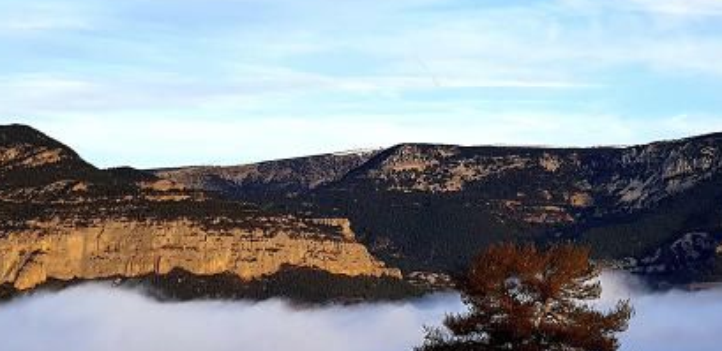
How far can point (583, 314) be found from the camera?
160ft

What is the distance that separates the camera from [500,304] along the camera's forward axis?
4900 centimetres

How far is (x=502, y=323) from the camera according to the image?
160ft

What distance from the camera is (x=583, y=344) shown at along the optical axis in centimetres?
4824

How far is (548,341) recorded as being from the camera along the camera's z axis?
48.6 metres

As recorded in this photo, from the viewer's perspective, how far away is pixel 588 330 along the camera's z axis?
4837cm

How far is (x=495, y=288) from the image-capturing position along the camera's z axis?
49.2 m
